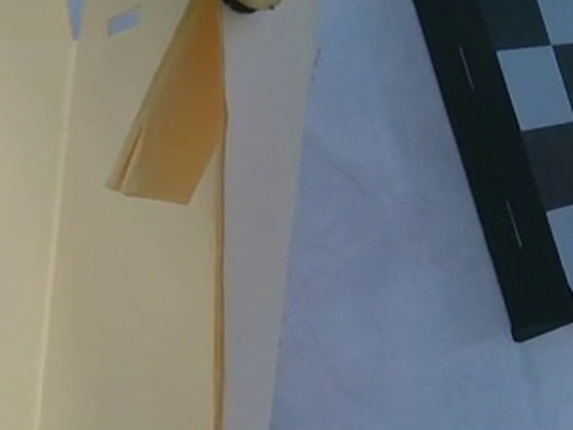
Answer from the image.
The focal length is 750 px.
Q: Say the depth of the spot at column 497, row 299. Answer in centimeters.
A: 39.2
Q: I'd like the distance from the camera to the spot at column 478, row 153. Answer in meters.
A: 0.391
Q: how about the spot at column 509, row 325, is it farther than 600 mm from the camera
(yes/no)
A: No
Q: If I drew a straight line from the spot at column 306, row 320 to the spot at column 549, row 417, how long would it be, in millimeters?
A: 151
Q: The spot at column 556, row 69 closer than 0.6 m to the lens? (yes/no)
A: Yes
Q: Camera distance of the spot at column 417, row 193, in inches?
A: 15.0
